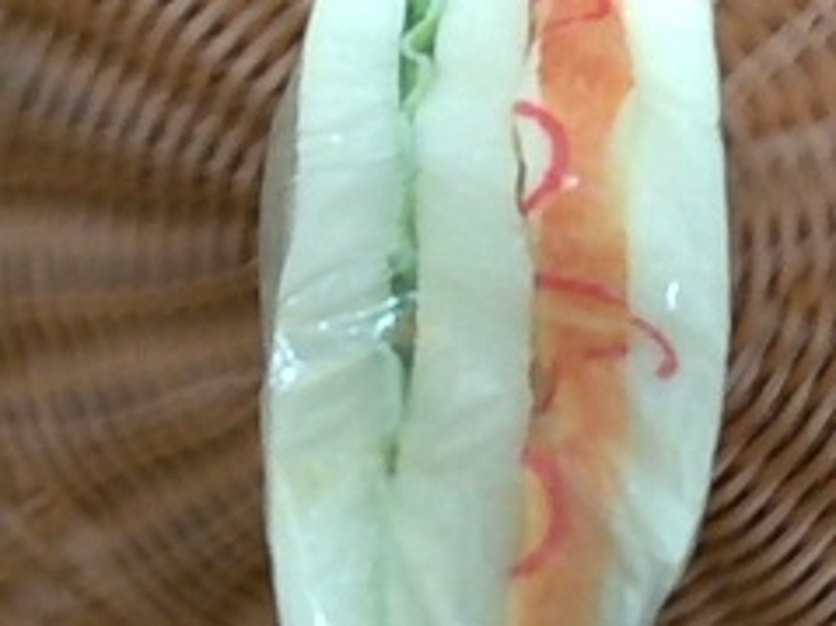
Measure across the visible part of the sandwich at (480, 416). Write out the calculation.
Actual size ≈ 4.9 cm
Endpoints: (264, 416), (722, 416)
Size in the image = 722 − 264 = 458 px
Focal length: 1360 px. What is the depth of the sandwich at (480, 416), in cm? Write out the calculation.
Depth = focal length × actual size ÷ size in the image = 1360 × 4.9 ÷ 458 = 14.6 cm
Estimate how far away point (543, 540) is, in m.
0.138
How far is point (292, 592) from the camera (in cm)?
13.6
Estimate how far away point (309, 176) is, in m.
0.155
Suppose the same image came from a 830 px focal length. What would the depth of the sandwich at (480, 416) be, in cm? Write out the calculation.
Depth = focal length × actual size ÷ size in the image = 830 × 4.9 ÷ 458 = 8.9 cm
